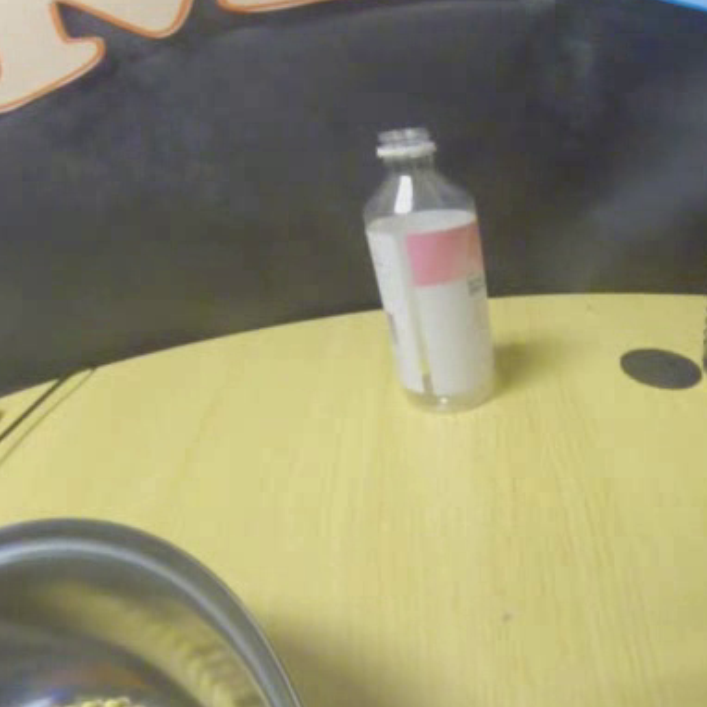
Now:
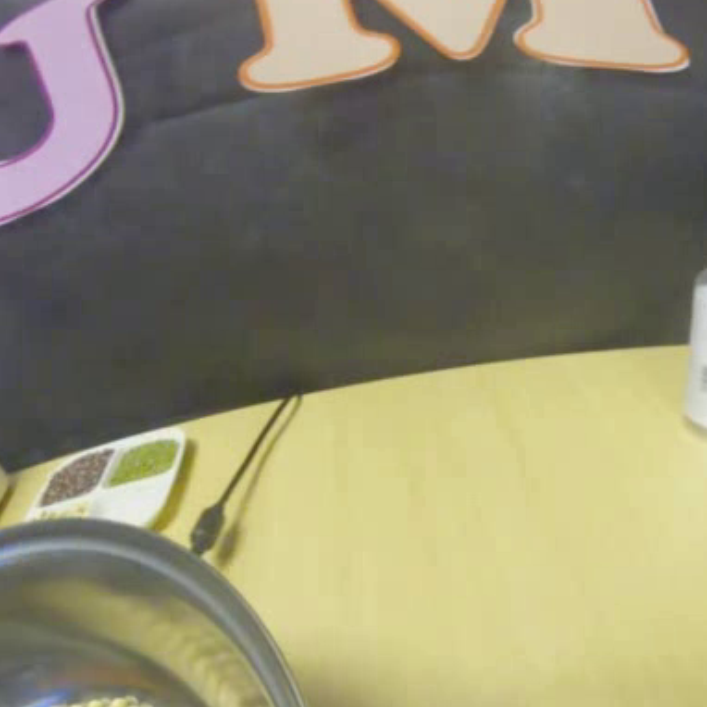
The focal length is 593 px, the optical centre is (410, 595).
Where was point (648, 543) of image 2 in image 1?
[240, 532]
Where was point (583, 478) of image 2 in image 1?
[237, 455]
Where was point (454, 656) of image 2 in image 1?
hidden
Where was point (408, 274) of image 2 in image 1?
[165, 247]
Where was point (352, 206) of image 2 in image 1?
[103, 190]
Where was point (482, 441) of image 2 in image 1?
[185, 415]
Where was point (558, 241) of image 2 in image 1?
[309, 192]
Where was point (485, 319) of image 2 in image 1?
[250, 284]
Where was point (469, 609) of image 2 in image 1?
hidden
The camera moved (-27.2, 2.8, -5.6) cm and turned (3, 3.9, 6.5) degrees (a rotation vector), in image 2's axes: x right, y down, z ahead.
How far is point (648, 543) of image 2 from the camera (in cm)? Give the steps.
In image 1: (240, 532)
Lens distortion: too large to triangulate
Estimated depth: about 36.3 cm
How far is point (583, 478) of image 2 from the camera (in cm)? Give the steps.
In image 1: (237, 455)
Lens distortion: too large to triangulate
Estimated depth: about 41.3 cm
